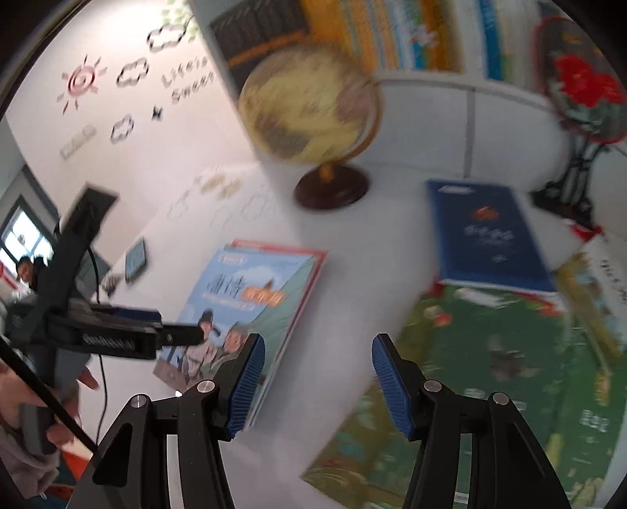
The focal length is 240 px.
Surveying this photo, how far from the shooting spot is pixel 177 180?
1.30 m

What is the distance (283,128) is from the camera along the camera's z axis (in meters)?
0.24

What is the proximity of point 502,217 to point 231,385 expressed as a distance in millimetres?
379

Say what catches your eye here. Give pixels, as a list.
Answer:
- pale pinkish sleeve [24,466]
- thin black cable [103,376]

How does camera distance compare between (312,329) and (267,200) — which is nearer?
(312,329)

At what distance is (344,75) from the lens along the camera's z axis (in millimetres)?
212

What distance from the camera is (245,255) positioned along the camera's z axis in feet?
1.06

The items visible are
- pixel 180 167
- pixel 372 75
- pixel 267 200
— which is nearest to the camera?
pixel 372 75

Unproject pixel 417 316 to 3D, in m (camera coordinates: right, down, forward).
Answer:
(0.101, 0.039, 0.223)

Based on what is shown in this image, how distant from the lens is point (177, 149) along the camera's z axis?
121.6 cm

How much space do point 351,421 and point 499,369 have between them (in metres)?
0.14

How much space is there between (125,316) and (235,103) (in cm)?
53.3

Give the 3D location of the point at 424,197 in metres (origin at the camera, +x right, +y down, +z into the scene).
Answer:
(0.174, -0.128, 0.344)

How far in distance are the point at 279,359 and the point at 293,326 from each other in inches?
1.58

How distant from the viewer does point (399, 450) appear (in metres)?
0.15

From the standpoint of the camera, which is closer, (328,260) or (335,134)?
(335,134)

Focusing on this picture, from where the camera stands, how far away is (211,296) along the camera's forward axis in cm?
29.5

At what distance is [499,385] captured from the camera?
154mm
